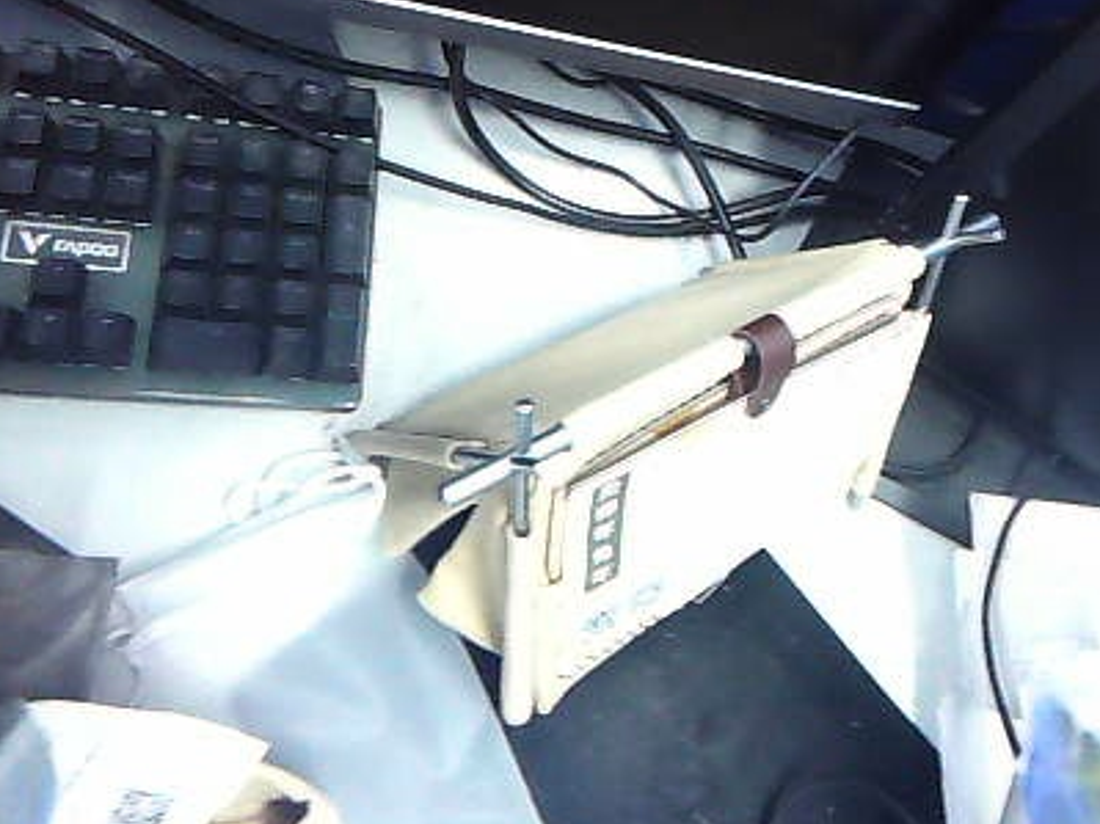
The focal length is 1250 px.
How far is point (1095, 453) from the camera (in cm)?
59.4
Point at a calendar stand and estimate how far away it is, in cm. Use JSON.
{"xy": [690, 458], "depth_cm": 43.8}
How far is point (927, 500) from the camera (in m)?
0.593
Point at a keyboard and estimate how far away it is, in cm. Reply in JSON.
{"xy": [56, 238], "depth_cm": 47.1}
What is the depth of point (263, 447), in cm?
49.5
